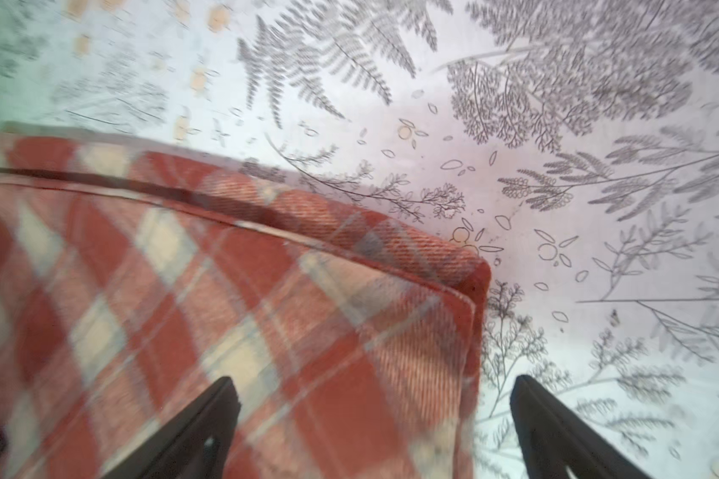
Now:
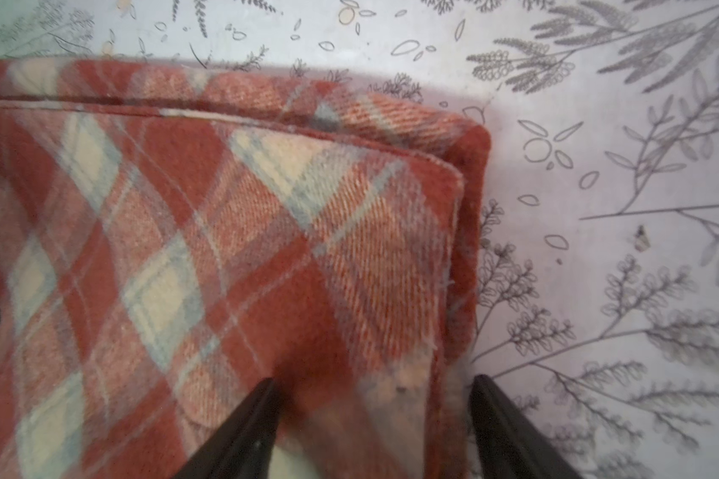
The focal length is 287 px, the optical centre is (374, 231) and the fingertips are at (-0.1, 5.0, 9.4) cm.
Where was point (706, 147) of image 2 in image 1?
[655, 261]
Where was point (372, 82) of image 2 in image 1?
[426, 187]
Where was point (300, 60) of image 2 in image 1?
[366, 161]
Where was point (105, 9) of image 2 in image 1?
[179, 87]
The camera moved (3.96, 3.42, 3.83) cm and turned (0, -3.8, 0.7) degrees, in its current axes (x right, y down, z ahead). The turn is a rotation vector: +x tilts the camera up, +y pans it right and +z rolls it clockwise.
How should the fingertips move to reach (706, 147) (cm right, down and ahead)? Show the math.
Same point in image 1: (655, 261)
Lens distortion: small
Corrected for the turn = (655, 261) rotated by (0, 3.8, -0.7) degrees = (695, 259)
Shift in y = 259 - 147 = 112 px
Pixels from centre = 259 - 231 = 28 px
Depth = (focal length * move down - pixels from centre * move ahead) / shift = (287 * 3.42 - 28 * 3.83) / 112 = (981.54 - 107.24) / 112 = 874.3 / 112 = 7.8 cm
Right of the camera = (x - centre x) * depth / focal length = (706 - 374) * 7.8 / 287 = 9.0 cm
Down from the camera = (y - centre y) * depth / focal length = (147 - 231) * 7.8 / 287 = -2.3 cm
From the fingertips = (right, down, depth) - fingertips = (9.0, -2.3, 7.8) - (-0.1, 5.0, 9.4) = (9.1, -7.3, -1.6) cm
Between the fingers? no
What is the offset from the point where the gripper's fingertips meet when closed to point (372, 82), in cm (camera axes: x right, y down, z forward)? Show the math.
Same point in image 1: (426, 187)
Lens distortion: small
Corrected for the turn = (426, 187) rotated by (0, 3.8, -0.7) degrees = (445, 186)
Shift in y = 186 - 82 = 104 px
Pixels from centre = 186 - 231 = -45 px
Depth = (focal length * move down - pixels from centre * move ahead) / shift = (287 * 3.42 - (-45) * 3.83) / 104 = (981.54 - (-172.35)) / 104 = 1153.89 / 104 = 11.1 cm
Right of the camera ≈ -0.1 cm
Down from the camera ≈ -5.4 cm
From the fingertips = (right, down, depth) - fingertips = (-0.1, -5.4, 11.1) - (-0.1, 5.0, 9.4) = (0.0, -10.4, 1.7) cm
Between the fingers? no
